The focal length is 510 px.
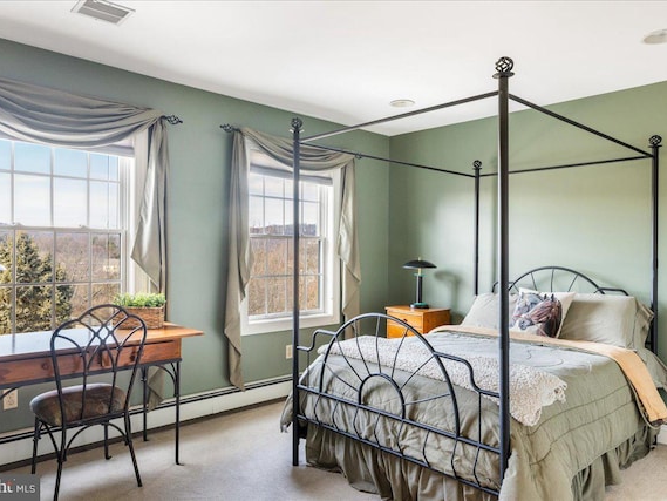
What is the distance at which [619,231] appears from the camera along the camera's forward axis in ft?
12.4

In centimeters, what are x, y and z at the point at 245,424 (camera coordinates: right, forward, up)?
(-66, 379, -129)

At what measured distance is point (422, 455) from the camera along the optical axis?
7.80 feet

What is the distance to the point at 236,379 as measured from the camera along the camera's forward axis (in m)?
4.02

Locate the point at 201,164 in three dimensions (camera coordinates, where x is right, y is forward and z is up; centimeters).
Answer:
(-102, 390, 66)

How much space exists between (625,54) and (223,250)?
10.1ft

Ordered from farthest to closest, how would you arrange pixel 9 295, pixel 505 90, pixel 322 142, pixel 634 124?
pixel 322 142
pixel 634 124
pixel 9 295
pixel 505 90

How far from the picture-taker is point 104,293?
11.5ft

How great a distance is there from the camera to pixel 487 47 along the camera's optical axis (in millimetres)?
3071

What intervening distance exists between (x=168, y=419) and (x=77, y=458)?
0.67 m

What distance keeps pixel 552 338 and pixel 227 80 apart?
292cm

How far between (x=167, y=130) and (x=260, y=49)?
1006 millimetres

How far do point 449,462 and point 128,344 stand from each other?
1.79 m

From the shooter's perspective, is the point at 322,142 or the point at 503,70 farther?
the point at 322,142

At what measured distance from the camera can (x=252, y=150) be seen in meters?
4.22

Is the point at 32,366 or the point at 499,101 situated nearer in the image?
the point at 499,101

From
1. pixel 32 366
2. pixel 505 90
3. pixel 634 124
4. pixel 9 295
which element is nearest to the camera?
pixel 505 90

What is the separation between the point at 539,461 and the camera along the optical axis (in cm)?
210

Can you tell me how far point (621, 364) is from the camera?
2.97 m

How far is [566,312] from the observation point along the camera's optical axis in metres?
3.56

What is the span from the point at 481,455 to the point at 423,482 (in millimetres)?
383

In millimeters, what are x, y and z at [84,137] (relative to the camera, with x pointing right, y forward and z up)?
(-1583, 3238, 717)

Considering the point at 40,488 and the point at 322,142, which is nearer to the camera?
the point at 40,488
